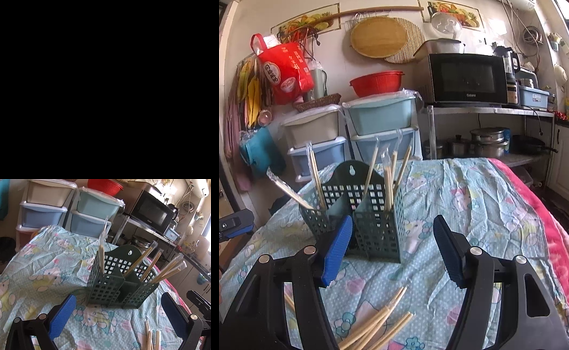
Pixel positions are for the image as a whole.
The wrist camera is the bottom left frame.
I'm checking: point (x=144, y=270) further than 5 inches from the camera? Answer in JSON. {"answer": true}
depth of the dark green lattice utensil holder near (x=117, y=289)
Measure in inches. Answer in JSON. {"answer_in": 9.5}
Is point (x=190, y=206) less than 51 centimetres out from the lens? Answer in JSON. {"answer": false}
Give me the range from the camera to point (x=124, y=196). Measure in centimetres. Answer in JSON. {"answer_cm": 81.2}
